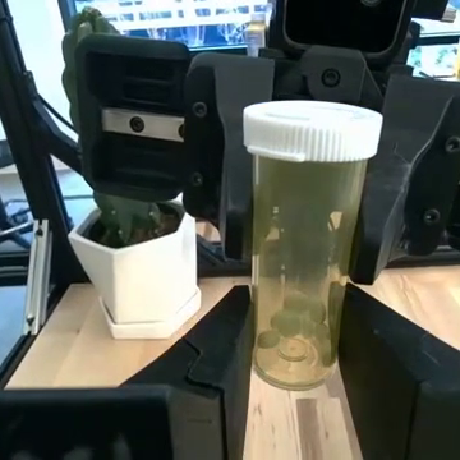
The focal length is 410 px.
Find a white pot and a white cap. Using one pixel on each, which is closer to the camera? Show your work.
White pot: at (141, 274), depth: about 45.2 cm
White cap: at (300, 132), depth: about 7.8 cm
Compare the depths: 7.8 < 45.2
Answer: white cap
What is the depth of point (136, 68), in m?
0.150
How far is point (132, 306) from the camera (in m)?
0.478
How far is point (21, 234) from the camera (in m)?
2.302
